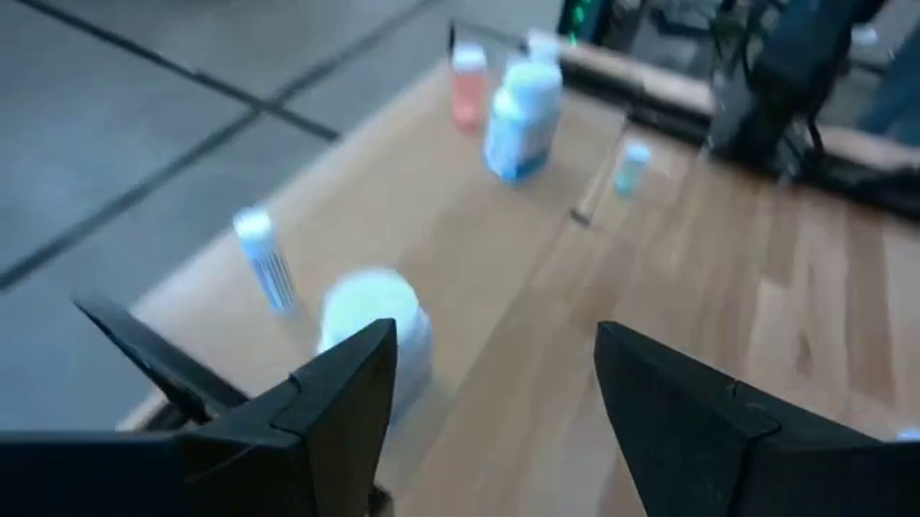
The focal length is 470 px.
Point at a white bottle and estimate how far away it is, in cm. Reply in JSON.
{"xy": [528, 95], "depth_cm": 32.2}
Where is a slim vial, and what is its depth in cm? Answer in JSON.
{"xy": [470, 66], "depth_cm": 37.6}
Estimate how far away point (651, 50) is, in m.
2.242
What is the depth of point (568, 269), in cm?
51.3
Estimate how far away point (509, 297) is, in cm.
30.3
